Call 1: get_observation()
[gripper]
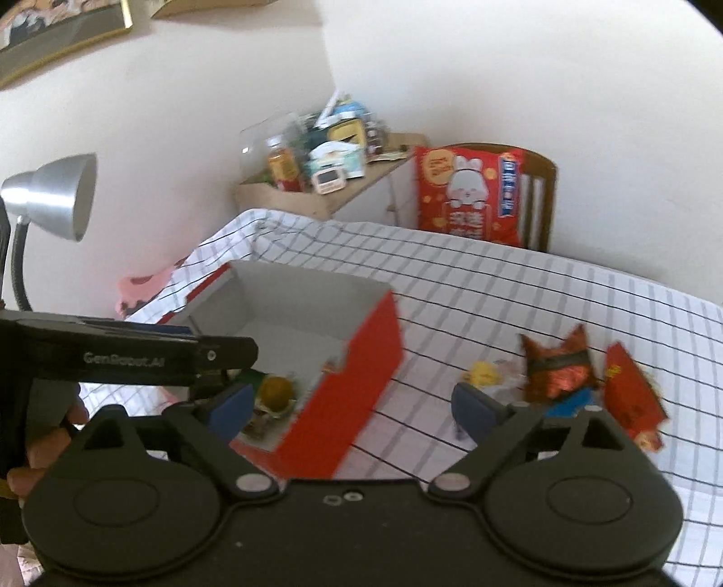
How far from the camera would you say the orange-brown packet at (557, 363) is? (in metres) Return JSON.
{"estimate_m": 0.287}
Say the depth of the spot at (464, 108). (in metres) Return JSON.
{"estimate_m": 0.920}
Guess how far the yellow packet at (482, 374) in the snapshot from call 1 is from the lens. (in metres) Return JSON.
{"estimate_m": 0.307}
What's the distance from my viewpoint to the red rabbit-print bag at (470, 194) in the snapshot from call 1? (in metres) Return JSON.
{"estimate_m": 0.954}
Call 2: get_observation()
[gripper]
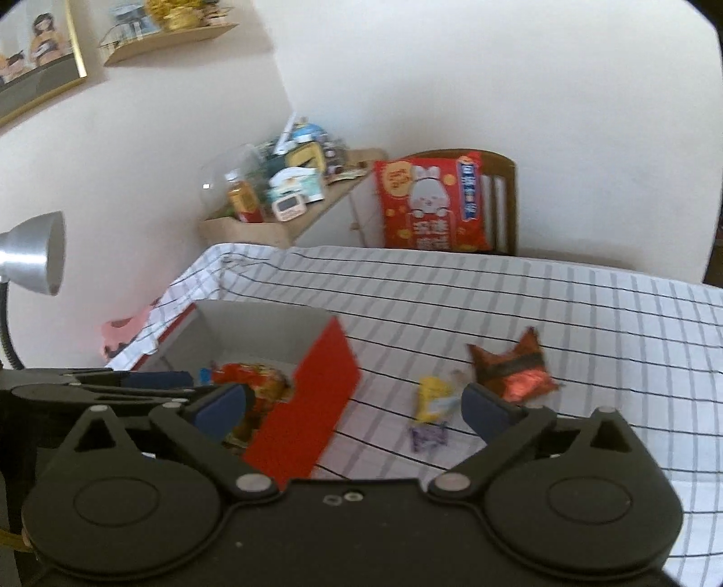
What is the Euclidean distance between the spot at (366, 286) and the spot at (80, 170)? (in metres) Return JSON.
{"estimate_m": 0.748}
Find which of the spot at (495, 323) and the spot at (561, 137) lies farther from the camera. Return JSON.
{"estimate": "spot at (561, 137)"}
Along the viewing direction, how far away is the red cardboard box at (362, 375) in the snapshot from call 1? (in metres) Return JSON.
{"estimate_m": 0.317}
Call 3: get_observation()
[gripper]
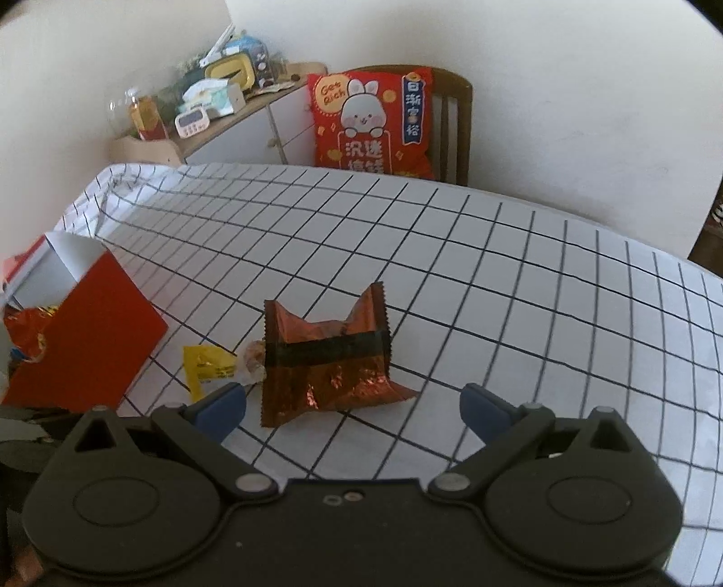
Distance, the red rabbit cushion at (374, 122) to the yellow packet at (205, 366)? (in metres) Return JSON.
{"estimate_m": 0.798}
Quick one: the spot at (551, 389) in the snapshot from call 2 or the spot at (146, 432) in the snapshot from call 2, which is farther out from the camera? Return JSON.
{"estimate": "spot at (551, 389) in the snapshot from call 2"}
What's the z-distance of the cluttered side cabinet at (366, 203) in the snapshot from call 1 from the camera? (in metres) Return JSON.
{"estimate_m": 0.854}
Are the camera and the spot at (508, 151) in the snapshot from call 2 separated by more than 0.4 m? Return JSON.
{"estimate": true}
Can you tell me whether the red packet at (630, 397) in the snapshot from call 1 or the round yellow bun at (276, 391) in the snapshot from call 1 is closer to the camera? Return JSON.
{"estimate": "red packet"}
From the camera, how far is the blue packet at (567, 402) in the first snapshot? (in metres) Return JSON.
{"estimate_m": 0.271}
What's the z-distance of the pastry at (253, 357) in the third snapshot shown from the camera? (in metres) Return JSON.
{"estimate_m": 0.218}
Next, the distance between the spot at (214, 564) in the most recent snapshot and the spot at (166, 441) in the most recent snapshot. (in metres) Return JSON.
{"estimate_m": 0.043}
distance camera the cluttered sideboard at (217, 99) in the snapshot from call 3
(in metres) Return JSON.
{"estimate_m": 0.636}
